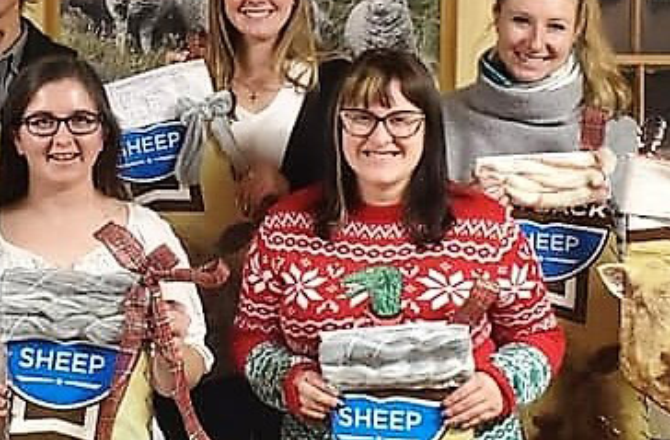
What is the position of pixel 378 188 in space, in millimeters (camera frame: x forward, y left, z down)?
(1992, -57, -41)

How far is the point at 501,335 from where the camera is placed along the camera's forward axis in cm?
204

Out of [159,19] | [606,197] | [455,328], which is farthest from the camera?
[159,19]

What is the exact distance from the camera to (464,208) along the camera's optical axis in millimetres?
2021

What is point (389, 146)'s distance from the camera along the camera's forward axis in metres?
1.96

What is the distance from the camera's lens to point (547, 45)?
2276 millimetres

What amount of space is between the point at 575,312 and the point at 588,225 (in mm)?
136

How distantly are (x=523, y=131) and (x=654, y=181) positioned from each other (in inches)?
9.9

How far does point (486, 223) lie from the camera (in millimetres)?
2011

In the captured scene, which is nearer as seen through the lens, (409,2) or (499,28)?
(499,28)

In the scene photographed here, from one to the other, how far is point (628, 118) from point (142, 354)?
901 mm

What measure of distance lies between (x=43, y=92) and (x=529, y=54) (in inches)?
29.9

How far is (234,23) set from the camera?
7.61 ft

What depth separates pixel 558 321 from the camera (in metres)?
2.28

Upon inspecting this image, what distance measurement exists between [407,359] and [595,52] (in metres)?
0.70

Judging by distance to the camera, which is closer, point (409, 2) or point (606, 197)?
point (606, 197)

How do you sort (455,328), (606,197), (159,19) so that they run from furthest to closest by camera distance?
(159,19) > (606,197) > (455,328)

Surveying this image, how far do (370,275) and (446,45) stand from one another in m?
1.36

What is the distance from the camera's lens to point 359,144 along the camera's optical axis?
77.7 inches

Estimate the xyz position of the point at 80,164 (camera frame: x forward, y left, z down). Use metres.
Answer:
(1.95, 0.33, -0.07)

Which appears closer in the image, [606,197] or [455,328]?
[455,328]

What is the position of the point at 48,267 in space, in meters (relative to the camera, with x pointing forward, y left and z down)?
(1.89, 0.36, 0.06)

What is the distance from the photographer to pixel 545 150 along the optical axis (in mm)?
2294
